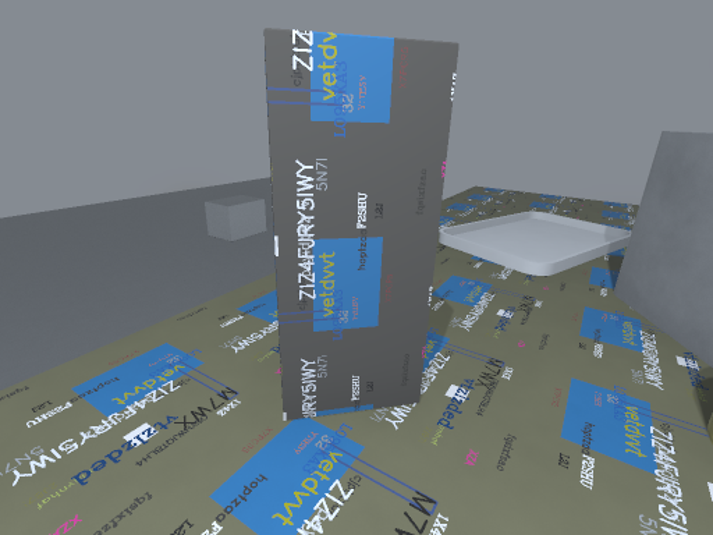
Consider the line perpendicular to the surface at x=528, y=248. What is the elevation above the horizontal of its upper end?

90°

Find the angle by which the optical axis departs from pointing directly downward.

69°

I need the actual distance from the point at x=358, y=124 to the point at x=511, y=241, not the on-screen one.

51 centimetres

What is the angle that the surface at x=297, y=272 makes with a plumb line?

0°

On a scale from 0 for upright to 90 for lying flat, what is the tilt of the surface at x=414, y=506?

90°

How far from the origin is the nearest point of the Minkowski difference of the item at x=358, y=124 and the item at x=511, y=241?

27 centimetres

